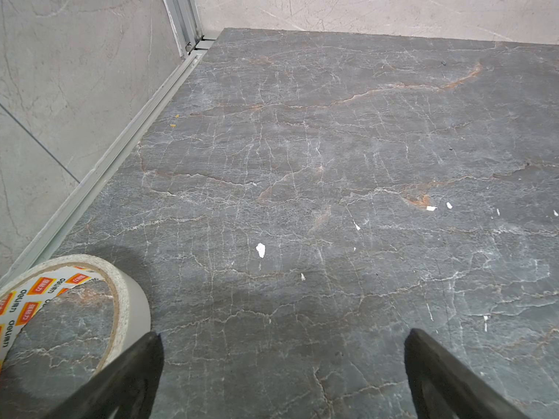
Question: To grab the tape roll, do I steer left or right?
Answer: Left

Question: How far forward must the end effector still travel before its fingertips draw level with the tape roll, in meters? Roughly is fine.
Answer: 0.05 meters

